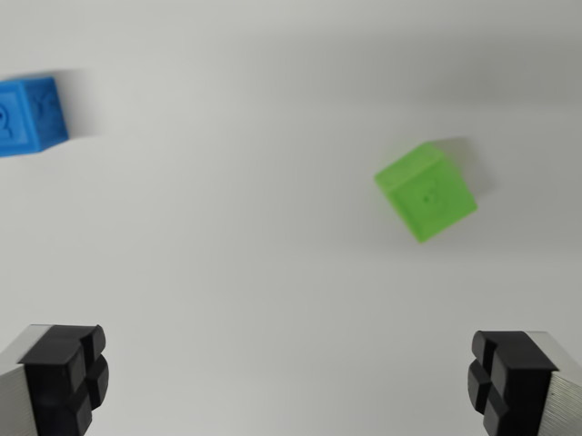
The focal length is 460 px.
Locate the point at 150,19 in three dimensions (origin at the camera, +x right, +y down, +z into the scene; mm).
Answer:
(-116, -157, 363)

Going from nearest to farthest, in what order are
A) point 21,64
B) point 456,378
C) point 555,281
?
point 21,64
point 555,281
point 456,378

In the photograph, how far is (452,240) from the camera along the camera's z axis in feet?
1.40

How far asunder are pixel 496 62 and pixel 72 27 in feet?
1.11

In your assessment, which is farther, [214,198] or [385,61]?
[214,198]

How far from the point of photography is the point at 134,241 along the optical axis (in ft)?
1.38

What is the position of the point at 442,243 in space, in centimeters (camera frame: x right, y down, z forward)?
(13.3, 2.3, 42.7)

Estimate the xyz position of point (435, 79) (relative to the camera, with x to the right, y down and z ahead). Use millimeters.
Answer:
(113, -115, 381)

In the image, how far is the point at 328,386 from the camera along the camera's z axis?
1.560 feet

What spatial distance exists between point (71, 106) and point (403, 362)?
1.271ft

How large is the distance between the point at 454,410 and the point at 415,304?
134 millimetres

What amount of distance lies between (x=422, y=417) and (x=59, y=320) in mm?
380

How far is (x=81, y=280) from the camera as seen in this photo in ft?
1.42

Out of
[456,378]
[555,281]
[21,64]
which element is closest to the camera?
[21,64]

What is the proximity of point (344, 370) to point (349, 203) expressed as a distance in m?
0.18

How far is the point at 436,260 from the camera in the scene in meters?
0.43

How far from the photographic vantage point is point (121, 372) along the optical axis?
1.528 ft

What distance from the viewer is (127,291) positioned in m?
0.44

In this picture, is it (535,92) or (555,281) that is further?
(555,281)

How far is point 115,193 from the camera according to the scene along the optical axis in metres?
0.41

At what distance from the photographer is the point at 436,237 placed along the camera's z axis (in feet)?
1.40

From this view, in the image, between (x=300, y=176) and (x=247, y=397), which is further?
(x=247, y=397)

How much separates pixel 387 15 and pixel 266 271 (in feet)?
0.79
